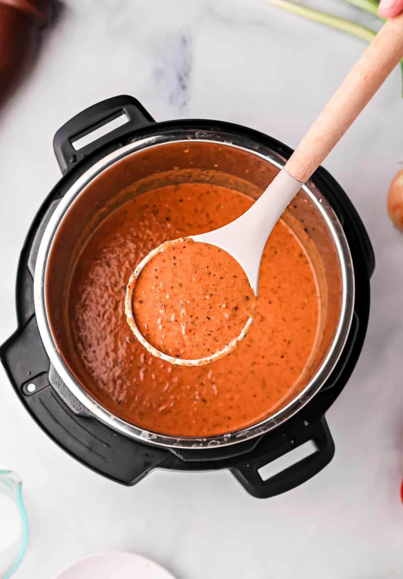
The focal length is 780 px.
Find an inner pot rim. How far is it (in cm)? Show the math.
Position in the image: (191, 440)
Edges: (43, 241), (342, 347)
Size in pixels = sqrt((342 - 43)^2 + (347 - 241)^2) = 317 px
Real size ≈ 23.8 cm
Distance = focal length * real size / size in pixels = 780 * 23.8 / 317 = 58.6 cm
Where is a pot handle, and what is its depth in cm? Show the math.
Position in the image: (291, 472)
Edges: (245, 487), (331, 438)
Size in pixels = sqrt((331 - 245)^2 + (487 - 438)^2) = 99 px
Real size ≈ 7.5 cm
Distance = focal length * real size / size in pixels = 780 * 7.5 / 99 = 59.1 cm
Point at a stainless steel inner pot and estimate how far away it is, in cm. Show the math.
Position in the image: (194, 168)
Edges: (50, 219), (354, 293)
Size in pixels = sqrt((354 - 50)^2 + (293 - 219)^2) = 313 px
Real size ≈ 24.3 cm
Distance = focal length * real size / size in pixels = 780 * 24.3 / 313 = 60.6 cm
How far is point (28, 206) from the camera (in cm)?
67.0
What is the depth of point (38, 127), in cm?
67.4
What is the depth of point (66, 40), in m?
0.680
